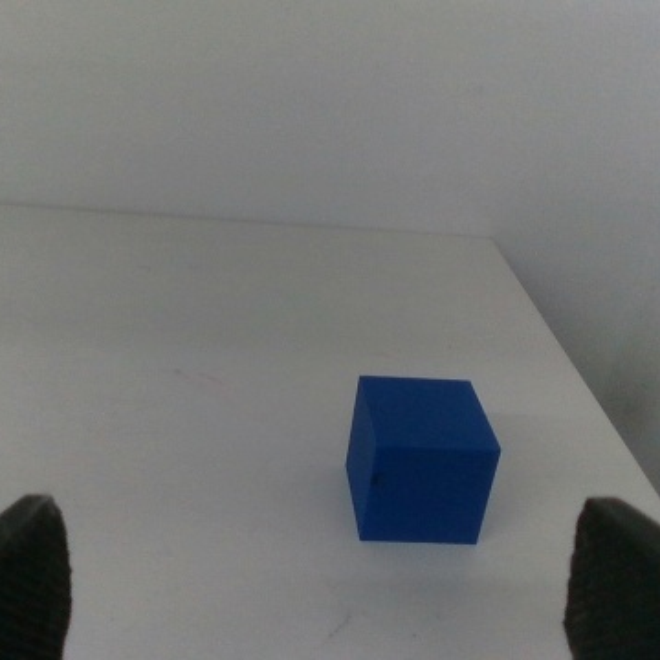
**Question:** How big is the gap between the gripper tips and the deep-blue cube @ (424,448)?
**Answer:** 20.8cm

